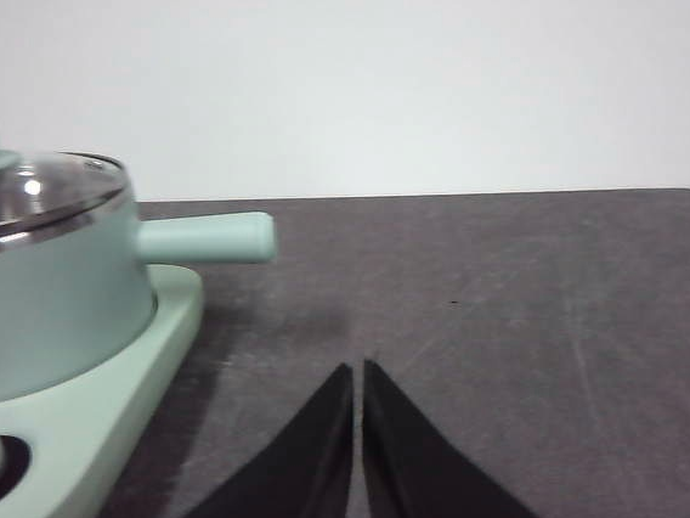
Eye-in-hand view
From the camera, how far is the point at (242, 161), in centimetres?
72.6 centimetres from the camera.
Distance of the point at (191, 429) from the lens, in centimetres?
The depth is 34.1 centimetres.
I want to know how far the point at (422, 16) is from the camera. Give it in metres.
It's 0.640 metres away.
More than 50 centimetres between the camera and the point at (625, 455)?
no
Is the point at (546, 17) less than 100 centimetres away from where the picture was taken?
yes
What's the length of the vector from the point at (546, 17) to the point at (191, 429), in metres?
Roughly 0.584 metres.
